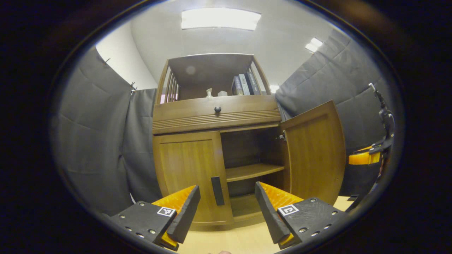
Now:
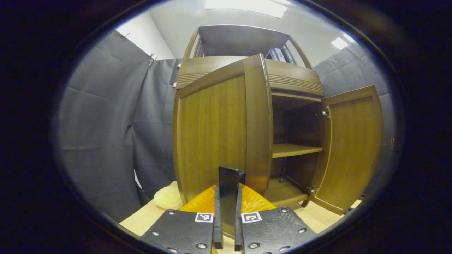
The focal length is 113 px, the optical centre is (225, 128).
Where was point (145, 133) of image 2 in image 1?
[134, 162]
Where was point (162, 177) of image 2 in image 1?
[154, 198]
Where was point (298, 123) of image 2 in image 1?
[265, 145]
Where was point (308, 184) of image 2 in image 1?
hidden
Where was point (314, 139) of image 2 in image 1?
[279, 158]
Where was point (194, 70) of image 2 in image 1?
[165, 117]
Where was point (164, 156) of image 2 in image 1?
[154, 182]
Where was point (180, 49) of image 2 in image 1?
[160, 73]
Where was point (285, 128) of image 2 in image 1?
[256, 149]
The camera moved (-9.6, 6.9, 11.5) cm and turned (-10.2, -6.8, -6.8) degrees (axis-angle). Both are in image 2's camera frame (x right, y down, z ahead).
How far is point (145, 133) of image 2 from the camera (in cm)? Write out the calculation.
Match in image 1: (134, 162)
Lens distortion: too large to triangulate
Depth ~ 82.5 cm
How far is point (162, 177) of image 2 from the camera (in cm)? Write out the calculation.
Match in image 1: (154, 198)
Lens distortion: too large to triangulate
Depth ~ 83.6 cm
